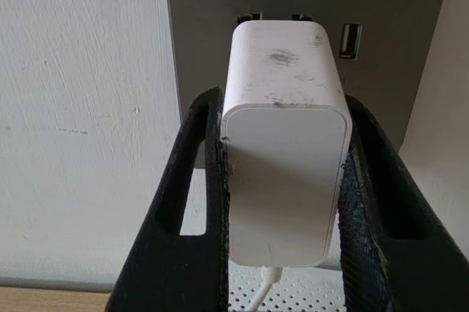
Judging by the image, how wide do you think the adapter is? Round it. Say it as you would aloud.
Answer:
one inch
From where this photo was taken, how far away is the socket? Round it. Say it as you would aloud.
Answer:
six inches
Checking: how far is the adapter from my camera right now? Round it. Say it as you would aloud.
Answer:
four inches
